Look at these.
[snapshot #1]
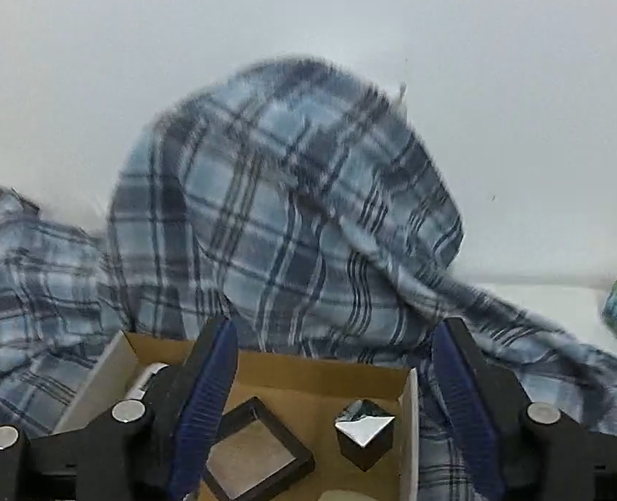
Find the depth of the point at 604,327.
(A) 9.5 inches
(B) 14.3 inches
B
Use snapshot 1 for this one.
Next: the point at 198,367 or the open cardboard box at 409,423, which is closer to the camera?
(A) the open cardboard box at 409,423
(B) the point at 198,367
B
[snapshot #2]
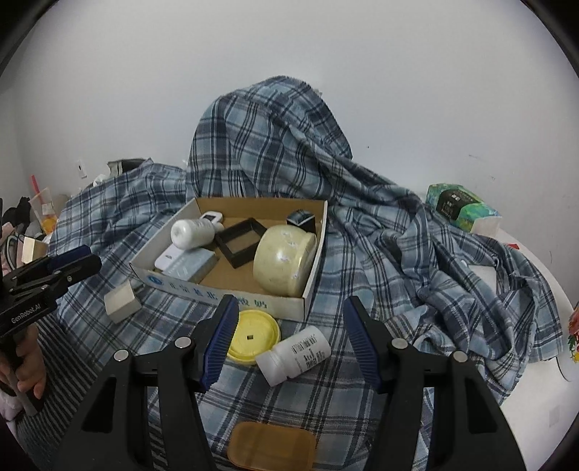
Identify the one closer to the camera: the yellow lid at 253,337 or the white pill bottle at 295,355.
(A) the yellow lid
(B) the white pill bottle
B
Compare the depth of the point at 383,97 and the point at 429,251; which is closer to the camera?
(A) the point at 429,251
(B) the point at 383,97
A
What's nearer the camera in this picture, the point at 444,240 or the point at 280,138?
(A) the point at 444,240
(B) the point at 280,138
A
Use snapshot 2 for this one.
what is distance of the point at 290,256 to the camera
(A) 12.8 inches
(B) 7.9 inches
B
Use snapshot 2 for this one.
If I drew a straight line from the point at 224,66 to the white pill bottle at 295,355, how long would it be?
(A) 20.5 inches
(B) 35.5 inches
A
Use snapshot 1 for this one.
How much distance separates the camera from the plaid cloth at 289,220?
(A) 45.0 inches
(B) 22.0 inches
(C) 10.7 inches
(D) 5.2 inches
C
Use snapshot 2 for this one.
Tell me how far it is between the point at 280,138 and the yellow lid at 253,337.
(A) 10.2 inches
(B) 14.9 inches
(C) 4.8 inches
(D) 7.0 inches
A
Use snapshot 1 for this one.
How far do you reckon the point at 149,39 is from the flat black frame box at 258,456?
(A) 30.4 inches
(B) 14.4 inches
B
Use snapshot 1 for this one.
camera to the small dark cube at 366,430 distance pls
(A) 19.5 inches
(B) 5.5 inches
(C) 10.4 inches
C
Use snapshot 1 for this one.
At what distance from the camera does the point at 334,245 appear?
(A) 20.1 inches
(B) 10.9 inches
B
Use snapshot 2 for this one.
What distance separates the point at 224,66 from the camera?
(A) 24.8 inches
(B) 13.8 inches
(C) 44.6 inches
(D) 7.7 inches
B
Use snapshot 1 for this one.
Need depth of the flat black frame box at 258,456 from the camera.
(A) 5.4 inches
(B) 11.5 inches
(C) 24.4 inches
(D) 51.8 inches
B
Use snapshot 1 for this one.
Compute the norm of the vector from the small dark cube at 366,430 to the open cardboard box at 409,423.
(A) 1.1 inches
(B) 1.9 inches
A
